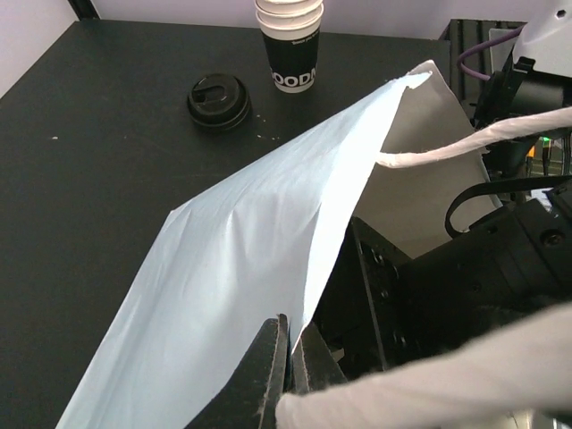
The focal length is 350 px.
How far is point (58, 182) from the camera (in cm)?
47.0
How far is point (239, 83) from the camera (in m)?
0.480
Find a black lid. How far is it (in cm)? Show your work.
Location: (219, 100)
Edges: (188, 102), (249, 102)
Apparent span = 249 − 188 = 61 px
Actual span ≈ 8.3 cm
Distance from the camera = focal length × actual span / apparent span = 350 × 8.3 / 61 = 47.6 cm
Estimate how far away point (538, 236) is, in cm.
10.6
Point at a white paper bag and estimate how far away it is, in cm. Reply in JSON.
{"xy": [263, 268], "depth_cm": 13.7}
